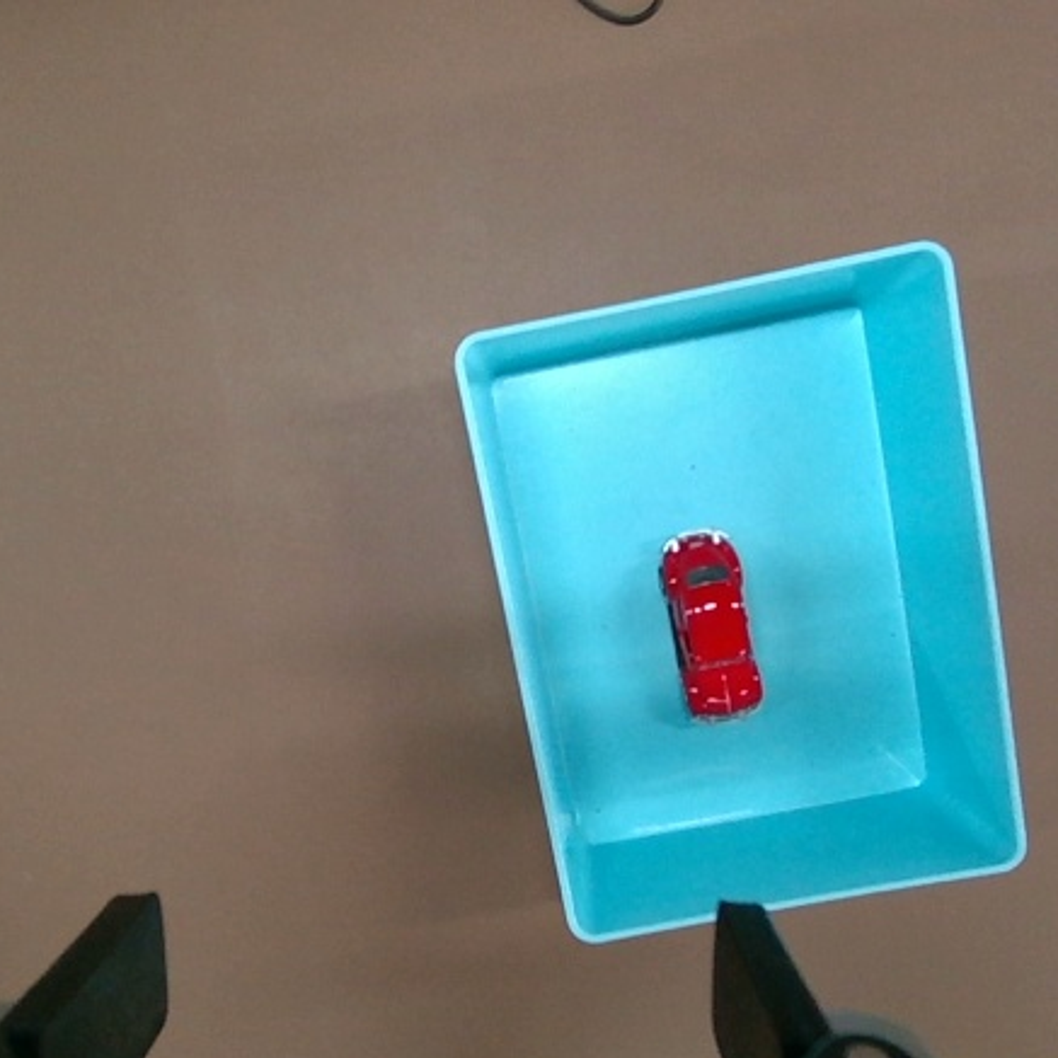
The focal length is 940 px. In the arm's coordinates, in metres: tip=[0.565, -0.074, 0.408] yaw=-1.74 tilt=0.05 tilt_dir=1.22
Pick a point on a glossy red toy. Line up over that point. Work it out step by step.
Glossy red toy: at (700, 570)
Going straight down, the gripper lands at: (510, 636)
Gap right in the image: about 0.106 m
Gap up in the image: about 0.027 m
Image right, in the arm's axes = (cos(yaw), sin(yaw)) = (cos(-1.74), sin(-1.74)) = (-0.168, -0.986)
Image up, in the arm's axes = (-sin(yaw), cos(yaw)) = (0.986, -0.168)
Move = gap right * image right + gap up * image up = 0.106 * (-0.168, -0.986) + 0.027 * (0.986, -0.168) = (0.009, -0.109) m
Target = tip + move = (0.565, -0.074) + (0.009, -0.109) = (0.574, -0.183) m
Length of the move = sqrt(0.009^2 + (-0.109)^2) = 0.109 m
Lined up before moving (within 0.02 m)? 0.109 >= 0.02, so no
